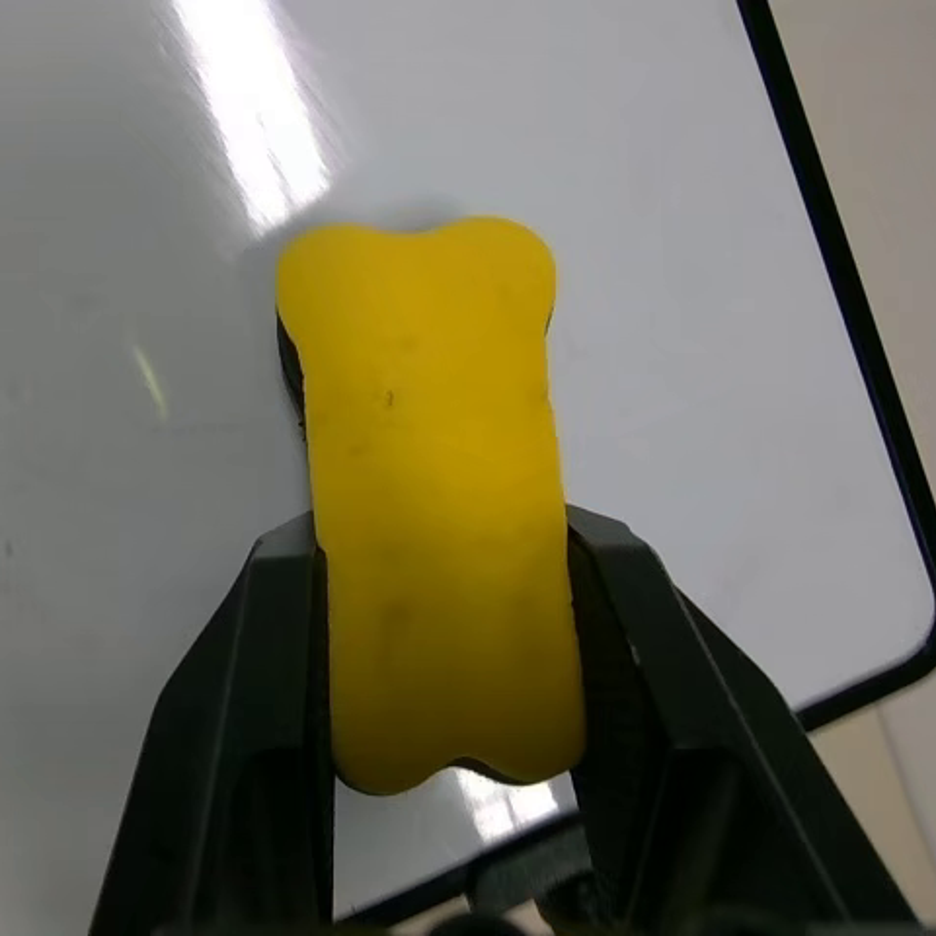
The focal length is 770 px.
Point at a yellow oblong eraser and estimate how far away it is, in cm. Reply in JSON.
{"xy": [418, 330], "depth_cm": 8.9}
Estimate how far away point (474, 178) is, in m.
0.12
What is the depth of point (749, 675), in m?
0.07
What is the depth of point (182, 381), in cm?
11.1
